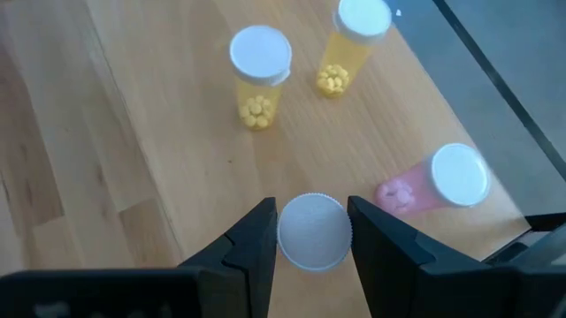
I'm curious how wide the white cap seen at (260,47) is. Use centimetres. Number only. 2.5
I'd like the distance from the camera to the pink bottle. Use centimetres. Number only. 11.3
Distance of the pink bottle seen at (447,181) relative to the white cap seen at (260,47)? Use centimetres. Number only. 9.4
